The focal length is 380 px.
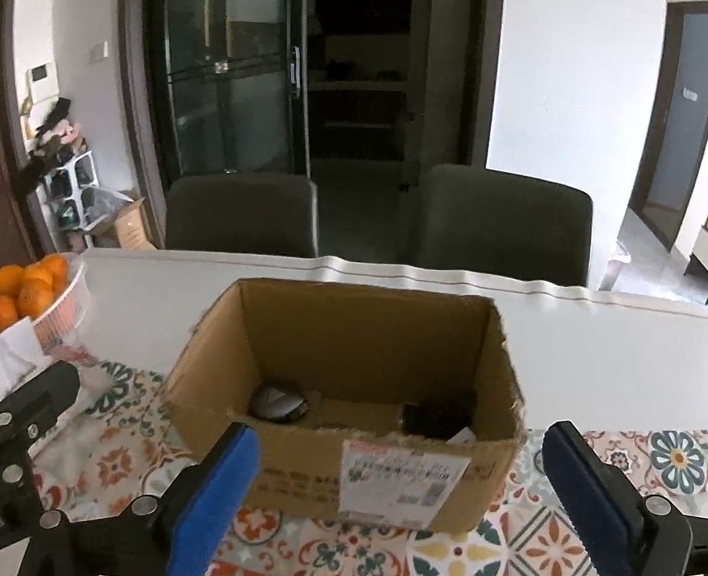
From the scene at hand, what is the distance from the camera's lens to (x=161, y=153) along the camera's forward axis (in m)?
1.629

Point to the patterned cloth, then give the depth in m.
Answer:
(549, 544), 0.250 m

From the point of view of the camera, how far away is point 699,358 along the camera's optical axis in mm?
408

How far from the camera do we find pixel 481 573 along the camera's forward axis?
0.787 ft

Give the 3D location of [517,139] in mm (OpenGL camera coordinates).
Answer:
(566, 543, -1198)

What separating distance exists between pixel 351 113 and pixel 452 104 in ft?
6.213

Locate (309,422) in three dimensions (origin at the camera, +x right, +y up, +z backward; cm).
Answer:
(-4.9, -13.8, -37.6)

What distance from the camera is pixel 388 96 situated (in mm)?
2905

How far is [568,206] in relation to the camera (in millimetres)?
674

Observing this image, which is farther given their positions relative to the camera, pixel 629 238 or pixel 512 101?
pixel 629 238

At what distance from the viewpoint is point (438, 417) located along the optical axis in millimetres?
349

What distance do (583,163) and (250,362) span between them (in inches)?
53.18

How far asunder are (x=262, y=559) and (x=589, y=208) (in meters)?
0.799

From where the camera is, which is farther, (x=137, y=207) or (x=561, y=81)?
(x=137, y=207)

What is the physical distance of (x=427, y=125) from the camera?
57.63 inches

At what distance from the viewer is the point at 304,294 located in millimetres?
332

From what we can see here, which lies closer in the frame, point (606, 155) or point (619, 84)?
point (619, 84)

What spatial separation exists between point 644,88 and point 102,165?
95.45 inches
